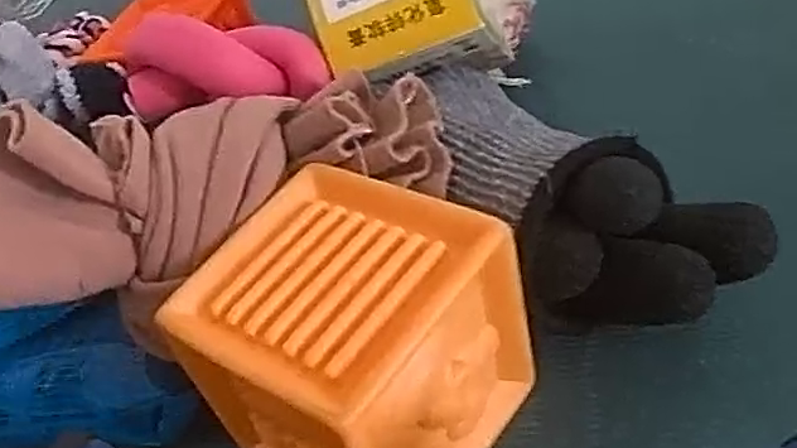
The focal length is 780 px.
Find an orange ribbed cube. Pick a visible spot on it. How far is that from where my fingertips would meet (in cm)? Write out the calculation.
Where the fingertips would meet: at (446, 426), depth ≈ 12.9 cm
Orange ribbed cube: at (362, 350), depth ≈ 13.2 cm
Ahead = object depth - fingertip depth = 13.2 - 12.9 = 0.3 cm
Right of the fingertips ≈ -1.5 cm
Down from the fingertips ≈ -1.3 cm
Distance = sqrt(ahead^2 + right^2 + down^2) = sqrt(0.3^2 + (-1.5)^2 + (-1.3)^2) = 2.0 cm
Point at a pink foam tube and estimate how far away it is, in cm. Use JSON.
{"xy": [217, 66], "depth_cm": 21.2}
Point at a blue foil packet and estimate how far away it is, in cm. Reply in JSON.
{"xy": [40, 388], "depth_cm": 18.5}
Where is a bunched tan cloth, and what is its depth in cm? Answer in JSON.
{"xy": [104, 211], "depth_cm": 16.0}
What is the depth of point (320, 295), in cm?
14.2
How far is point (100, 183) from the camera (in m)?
0.157
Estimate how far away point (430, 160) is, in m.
0.183
